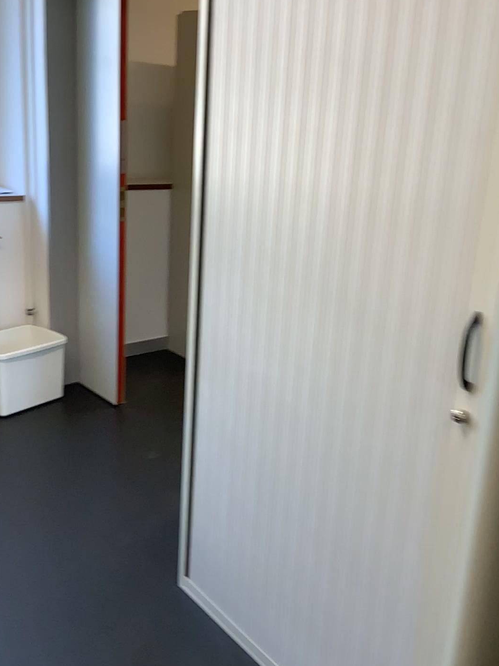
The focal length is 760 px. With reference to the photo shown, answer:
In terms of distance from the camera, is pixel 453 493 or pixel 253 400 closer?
pixel 453 493

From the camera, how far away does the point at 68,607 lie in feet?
7.57

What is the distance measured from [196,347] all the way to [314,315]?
549 mm

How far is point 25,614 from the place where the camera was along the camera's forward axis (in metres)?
2.26

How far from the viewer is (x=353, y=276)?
162 cm

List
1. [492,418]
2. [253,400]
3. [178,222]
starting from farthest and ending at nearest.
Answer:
1. [178,222]
2. [253,400]
3. [492,418]

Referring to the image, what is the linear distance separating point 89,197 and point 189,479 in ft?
5.86

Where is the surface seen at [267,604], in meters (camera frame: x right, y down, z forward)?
(0.05, 0.73, 2.06)

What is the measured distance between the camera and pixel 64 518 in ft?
9.06

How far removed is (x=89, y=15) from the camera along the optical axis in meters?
3.40

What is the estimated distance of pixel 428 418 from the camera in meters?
1.52

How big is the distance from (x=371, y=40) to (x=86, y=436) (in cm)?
240

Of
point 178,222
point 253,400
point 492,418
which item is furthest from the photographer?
point 178,222

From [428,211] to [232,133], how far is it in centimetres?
67

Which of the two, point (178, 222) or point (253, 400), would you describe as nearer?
point (253, 400)

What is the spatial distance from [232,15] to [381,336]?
886 millimetres

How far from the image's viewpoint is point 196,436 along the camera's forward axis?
2238 millimetres

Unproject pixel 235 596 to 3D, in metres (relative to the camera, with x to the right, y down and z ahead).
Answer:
(-0.04, 0.75, 2.18)

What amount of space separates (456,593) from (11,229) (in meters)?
2.95

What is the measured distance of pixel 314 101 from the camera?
1647 millimetres

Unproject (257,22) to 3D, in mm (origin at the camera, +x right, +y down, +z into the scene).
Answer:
(18, -727, 1769)

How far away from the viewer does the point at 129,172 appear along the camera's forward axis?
14.4 ft
